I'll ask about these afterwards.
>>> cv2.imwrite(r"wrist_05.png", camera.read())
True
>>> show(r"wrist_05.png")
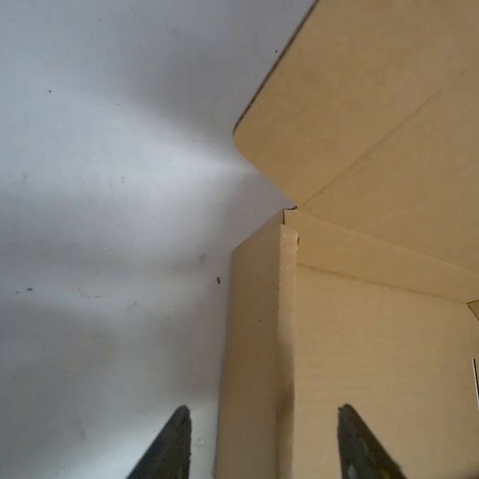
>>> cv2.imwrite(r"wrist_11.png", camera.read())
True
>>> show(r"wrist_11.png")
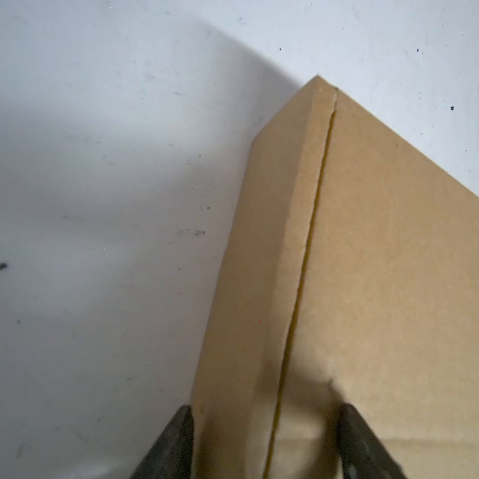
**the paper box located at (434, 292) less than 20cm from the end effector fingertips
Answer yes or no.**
Yes

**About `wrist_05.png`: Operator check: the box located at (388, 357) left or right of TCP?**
Aligning the TCP with the box located at (388, 357) requires a shift to the right.

